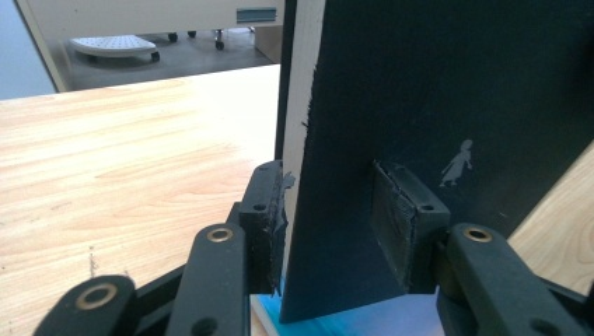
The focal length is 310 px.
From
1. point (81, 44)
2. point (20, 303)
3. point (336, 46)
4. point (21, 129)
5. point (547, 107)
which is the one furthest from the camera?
point (81, 44)

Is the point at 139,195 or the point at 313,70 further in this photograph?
the point at 139,195

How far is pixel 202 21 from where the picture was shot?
139.2cm

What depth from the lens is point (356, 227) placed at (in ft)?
0.428

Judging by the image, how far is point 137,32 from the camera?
129.7cm

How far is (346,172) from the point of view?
0.102m

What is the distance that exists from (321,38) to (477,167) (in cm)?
10.3

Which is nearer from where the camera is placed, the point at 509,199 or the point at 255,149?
the point at 509,199

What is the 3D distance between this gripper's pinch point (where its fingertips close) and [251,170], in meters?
0.210

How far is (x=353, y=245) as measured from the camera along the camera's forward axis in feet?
0.466

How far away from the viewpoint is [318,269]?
0.479 feet

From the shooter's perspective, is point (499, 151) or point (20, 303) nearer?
point (499, 151)

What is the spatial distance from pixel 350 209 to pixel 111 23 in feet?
4.874

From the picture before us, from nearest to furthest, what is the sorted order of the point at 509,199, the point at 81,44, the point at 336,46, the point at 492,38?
the point at 336,46
the point at 492,38
the point at 509,199
the point at 81,44

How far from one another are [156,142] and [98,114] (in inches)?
3.72

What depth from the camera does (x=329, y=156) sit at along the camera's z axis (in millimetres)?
96

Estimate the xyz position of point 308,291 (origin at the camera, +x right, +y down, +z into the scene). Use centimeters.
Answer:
(0.6, 6.6, 16.1)

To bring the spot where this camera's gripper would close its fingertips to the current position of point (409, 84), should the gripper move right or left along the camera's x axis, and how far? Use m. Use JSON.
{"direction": "right", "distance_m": 0.027}

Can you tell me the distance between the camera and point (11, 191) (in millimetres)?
261

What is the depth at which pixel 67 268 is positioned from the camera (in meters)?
0.215

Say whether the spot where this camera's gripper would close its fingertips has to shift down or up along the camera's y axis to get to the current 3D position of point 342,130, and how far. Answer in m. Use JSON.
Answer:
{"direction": "up", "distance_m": 0.019}

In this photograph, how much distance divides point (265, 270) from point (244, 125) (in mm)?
319

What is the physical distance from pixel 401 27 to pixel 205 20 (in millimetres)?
1537

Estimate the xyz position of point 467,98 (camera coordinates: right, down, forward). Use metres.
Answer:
(0.066, -0.027, 0.118)

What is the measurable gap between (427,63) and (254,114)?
32.0cm

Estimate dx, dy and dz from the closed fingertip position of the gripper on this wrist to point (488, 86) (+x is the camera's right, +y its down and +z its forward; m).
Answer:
(0.065, -0.039, 0.004)

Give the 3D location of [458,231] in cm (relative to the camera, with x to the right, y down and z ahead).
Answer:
(3.4, 1.3, 6.3)
